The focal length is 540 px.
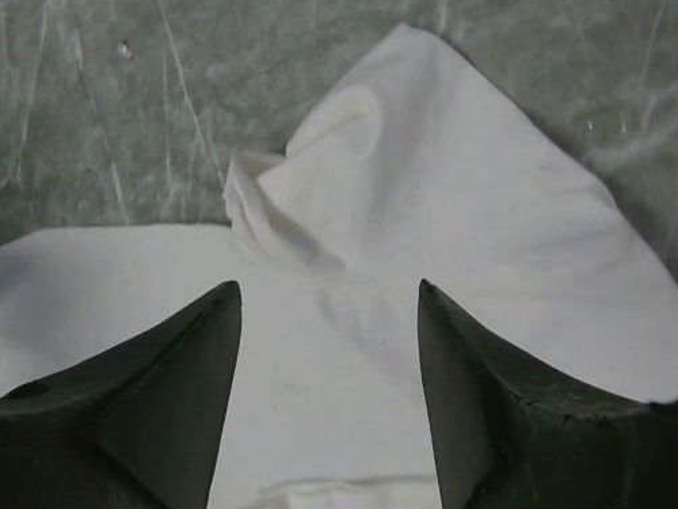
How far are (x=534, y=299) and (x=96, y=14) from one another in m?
0.37

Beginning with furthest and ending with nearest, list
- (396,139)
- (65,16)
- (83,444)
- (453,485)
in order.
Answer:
(65,16) > (396,139) > (453,485) > (83,444)

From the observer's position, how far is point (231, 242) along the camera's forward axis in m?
0.36

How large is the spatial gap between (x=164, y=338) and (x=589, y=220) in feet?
0.65

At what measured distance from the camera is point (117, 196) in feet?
1.35

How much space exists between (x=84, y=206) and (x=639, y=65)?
15.90 inches

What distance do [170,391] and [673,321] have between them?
216 millimetres

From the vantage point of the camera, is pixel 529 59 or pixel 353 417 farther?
pixel 353 417

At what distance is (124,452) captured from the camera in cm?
7.6

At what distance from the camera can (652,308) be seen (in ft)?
0.75

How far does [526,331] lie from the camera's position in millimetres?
260

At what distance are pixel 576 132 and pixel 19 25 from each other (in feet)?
1.51

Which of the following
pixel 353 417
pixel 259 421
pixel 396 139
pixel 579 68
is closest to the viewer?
pixel 579 68

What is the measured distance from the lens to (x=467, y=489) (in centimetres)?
9.0

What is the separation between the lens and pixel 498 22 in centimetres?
24.2

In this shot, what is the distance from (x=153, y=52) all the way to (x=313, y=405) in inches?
10.36

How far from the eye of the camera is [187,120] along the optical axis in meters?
0.36

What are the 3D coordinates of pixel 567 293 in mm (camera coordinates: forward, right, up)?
(246, 106, -18)

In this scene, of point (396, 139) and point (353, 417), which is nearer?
point (396, 139)

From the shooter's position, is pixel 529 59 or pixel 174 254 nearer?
pixel 529 59

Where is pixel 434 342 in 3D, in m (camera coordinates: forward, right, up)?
(0.120, 0.021, -0.020)

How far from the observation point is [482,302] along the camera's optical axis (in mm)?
270

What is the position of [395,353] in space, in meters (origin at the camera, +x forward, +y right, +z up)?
(0.302, 0.032, -0.055)
